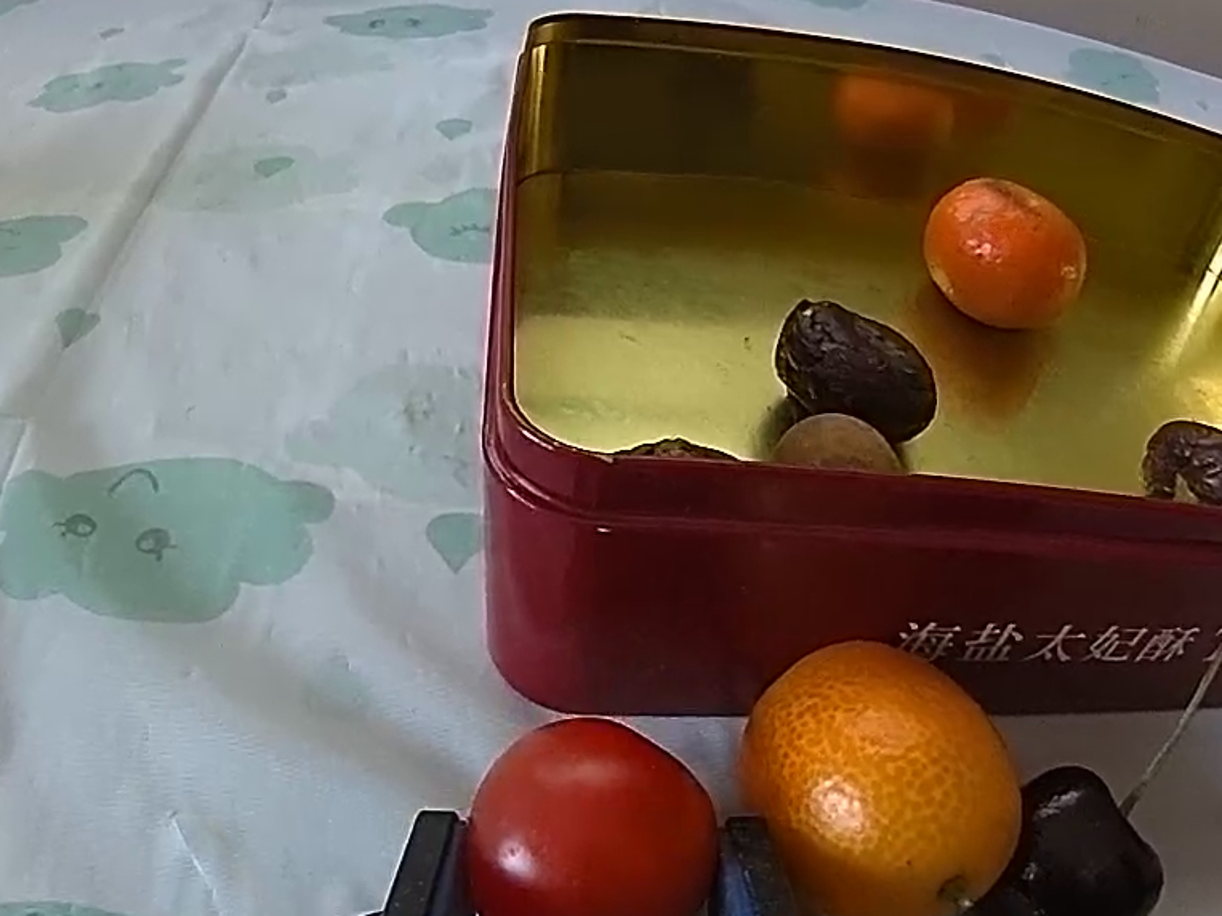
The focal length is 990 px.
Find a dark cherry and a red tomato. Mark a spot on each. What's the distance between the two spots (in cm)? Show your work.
Dark cherry: at (1075, 865), depth ≈ 12.0 cm
Red tomato: at (585, 844), depth ≈ 10.7 cm
Difference across the image ≈ 6.8 cm
Depth difference = 12.0 - 10.7 = 1.3 cm
Total distance = √(difference across the image² + depth difference²) = √(6.8² + 1.3²) = 6.9 cm
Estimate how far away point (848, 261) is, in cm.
24.5
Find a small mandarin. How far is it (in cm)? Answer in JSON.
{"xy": [1006, 250], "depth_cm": 21.0}
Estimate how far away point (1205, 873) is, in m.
0.139
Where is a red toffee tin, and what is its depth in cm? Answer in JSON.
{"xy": [984, 606], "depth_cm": 13.3}
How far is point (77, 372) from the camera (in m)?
0.195
